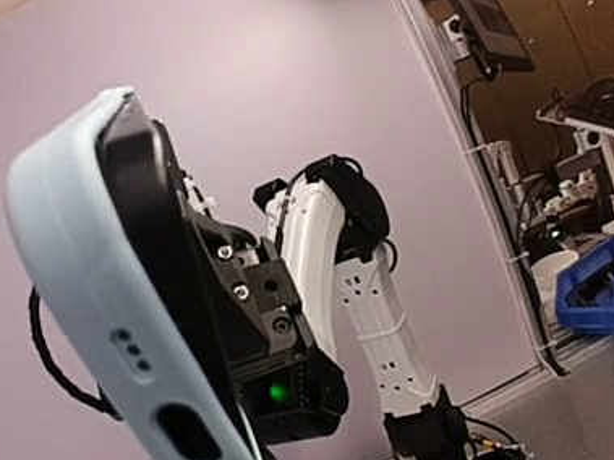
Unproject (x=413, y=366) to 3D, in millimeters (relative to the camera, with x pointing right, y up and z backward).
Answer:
(117, -148, -580)

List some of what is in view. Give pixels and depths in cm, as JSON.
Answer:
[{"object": "case", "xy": [115, 355], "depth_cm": 5.6}]

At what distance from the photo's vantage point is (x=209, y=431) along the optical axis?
6.2 centimetres

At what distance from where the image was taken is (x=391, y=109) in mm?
834

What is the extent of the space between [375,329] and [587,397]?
0.374m

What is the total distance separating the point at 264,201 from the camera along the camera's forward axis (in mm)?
535

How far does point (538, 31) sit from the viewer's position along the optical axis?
11.638 ft

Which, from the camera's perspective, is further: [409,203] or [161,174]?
[409,203]

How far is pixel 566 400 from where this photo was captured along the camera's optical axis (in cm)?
72.0

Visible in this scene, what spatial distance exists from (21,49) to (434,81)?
67.8cm

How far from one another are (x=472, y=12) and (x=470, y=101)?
0.520ft

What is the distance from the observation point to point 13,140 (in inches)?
31.82

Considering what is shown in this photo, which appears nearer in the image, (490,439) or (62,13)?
(490,439)

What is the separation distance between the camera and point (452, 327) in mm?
847

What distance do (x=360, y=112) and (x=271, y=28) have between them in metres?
0.192

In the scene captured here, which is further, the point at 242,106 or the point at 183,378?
the point at 242,106

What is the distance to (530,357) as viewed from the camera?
0.855m

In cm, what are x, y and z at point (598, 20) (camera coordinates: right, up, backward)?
(219.1, 157.7, -356.1)
